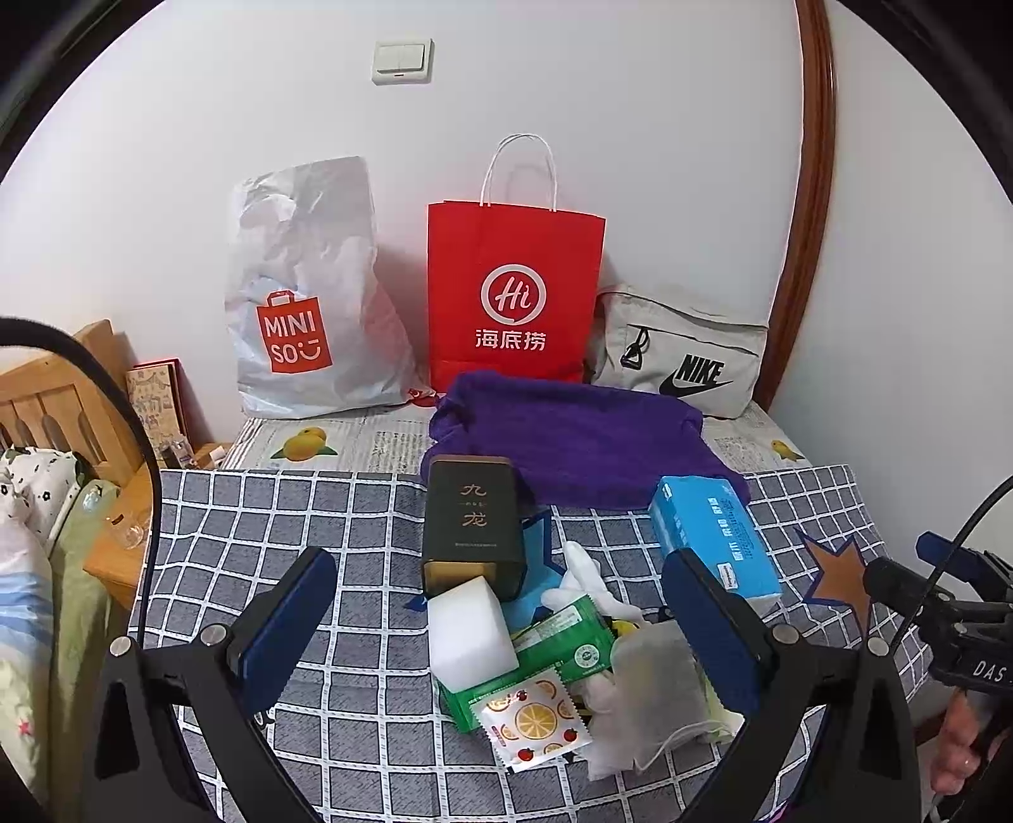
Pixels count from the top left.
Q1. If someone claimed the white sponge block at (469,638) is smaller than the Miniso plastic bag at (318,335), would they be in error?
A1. No.

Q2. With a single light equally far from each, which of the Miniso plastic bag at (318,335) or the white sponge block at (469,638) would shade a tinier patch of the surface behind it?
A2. The white sponge block.

